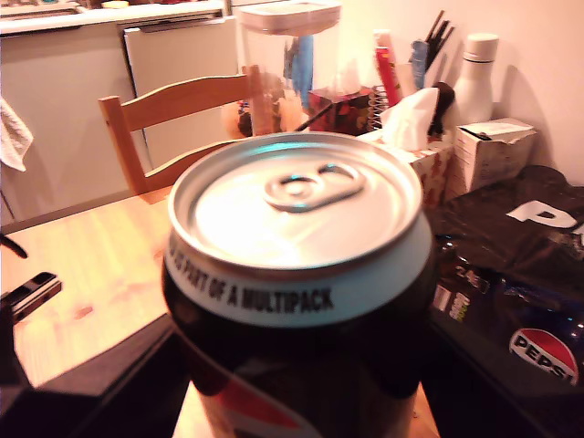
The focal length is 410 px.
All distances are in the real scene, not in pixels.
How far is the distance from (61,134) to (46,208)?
0.360 metres

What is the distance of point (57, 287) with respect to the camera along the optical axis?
0.954 feet

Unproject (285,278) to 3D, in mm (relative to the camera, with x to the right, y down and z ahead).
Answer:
(-2, 10, 69)

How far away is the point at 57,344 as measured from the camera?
1.590 feet

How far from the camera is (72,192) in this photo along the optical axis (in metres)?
1.906

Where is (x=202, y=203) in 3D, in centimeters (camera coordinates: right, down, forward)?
(-2.1, -0.4, 8.9)

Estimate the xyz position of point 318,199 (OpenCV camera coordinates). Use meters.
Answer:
(0.004, -0.005, 0.085)

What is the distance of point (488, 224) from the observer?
0.452m

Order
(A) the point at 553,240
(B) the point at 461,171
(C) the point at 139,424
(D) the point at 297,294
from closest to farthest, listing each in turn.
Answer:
(D) the point at 297,294, (C) the point at 139,424, (A) the point at 553,240, (B) the point at 461,171

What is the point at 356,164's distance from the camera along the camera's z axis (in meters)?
0.097

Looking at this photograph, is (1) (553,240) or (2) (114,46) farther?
(2) (114,46)

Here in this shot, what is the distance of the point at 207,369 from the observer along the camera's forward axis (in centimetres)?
8.0

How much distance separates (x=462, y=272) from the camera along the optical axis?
41.5cm

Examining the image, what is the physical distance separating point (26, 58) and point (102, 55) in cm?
27.5

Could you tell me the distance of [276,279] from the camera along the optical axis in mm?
69

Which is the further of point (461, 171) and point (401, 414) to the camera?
point (461, 171)

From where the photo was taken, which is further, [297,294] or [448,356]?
[448,356]

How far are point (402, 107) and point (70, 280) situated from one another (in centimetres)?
53.6

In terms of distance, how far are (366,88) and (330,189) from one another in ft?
2.635

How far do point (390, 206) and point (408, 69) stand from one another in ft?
1.961

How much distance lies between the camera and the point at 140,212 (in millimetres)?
723

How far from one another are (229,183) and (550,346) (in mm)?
365

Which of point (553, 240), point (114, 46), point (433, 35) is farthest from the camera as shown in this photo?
point (114, 46)
